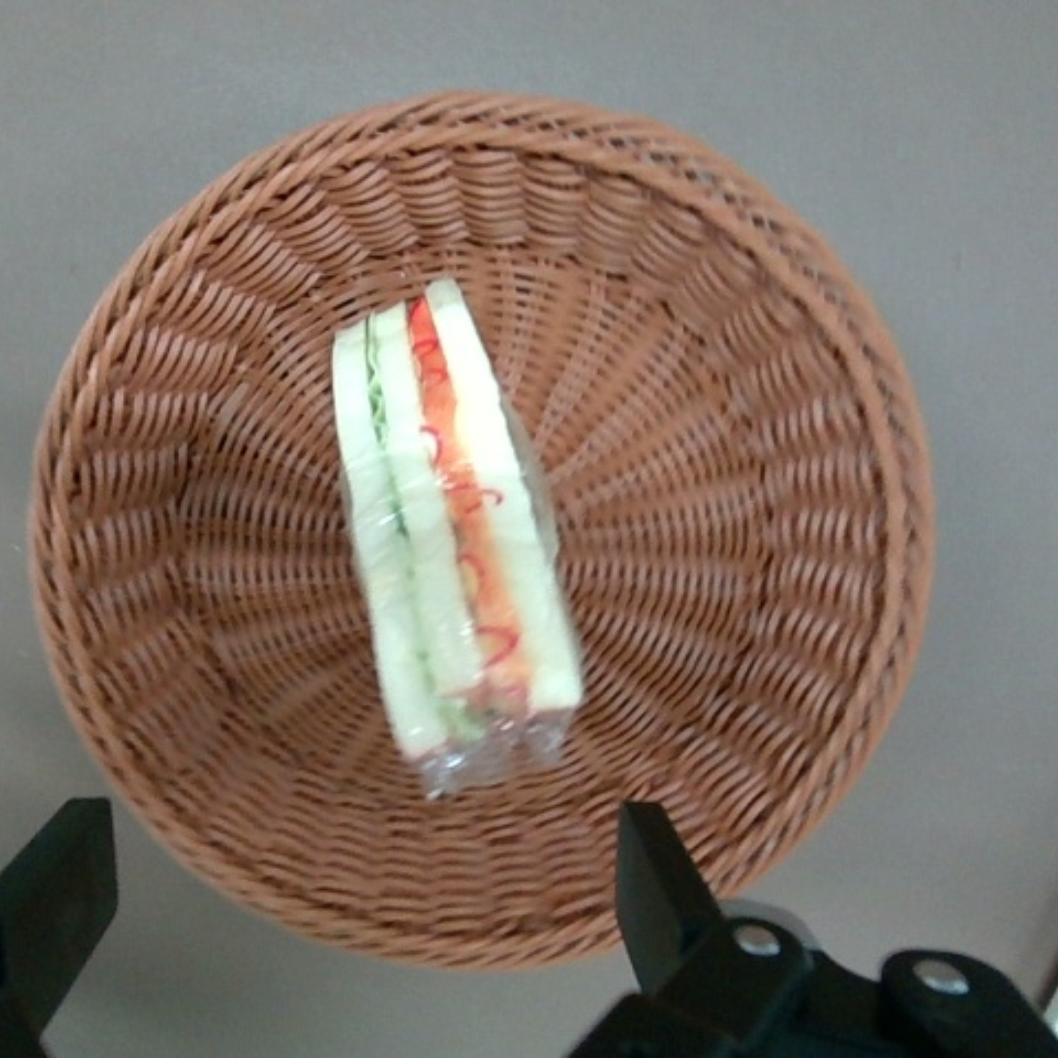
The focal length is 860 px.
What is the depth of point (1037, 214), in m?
0.302
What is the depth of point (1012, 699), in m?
0.342
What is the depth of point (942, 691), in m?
0.342
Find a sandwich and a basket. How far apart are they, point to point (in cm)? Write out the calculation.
Sandwich: at (452, 554), depth ≈ 22.3 cm
Basket: at (717, 441), depth ≈ 30.5 cm
Difference across the image ≈ 10.4 cm
Depth difference = 30.5 - 22.3 = 8.2 cm
Straight-line distance = sqrt(difference across the image^2 + depth difference^2) = sqrt(10.4^2 + 8.2^2) = 13.2 cm
